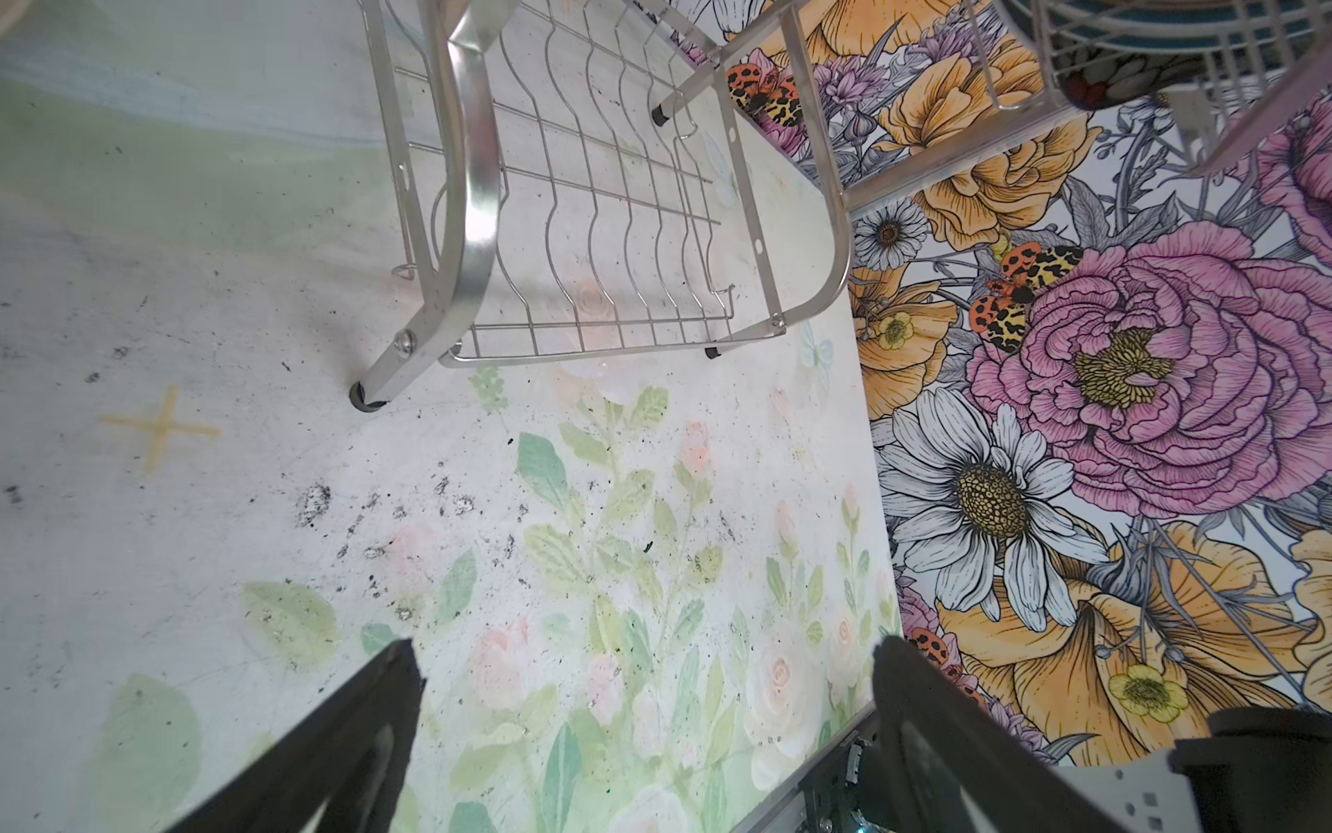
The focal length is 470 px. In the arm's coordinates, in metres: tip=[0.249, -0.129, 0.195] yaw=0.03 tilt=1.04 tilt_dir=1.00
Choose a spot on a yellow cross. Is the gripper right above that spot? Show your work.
Yellow cross: pixel (164, 426)
Spot straight below the gripper: (367, 614)
Error right in the picture: about -0.085 m
Error up in the picture: about 0.069 m
Picture right, in the arm's axes = (cos(yaw), sin(yaw)) = (cos(0.03), sin(0.03)) = (1.000, 0.030)
Picture up, in the arm's axes = (-sin(yaw), cos(yaw)) = (-0.030, 1.000)
Move = error right * picture right + error up * picture up = -0.085 * (1.000, 0.030) + 0.069 * (-0.030, 1.000) = (-0.087, 0.066) m
Target = tip + move = (0.249, -0.129) + (-0.087, 0.066) = (0.162, -0.063) m
Length of the move = sqrt((-0.087)^2 + 0.066^2) = 0.109 m
Lined up (within 0.02 m)? 0.109 >= 0.02, so no
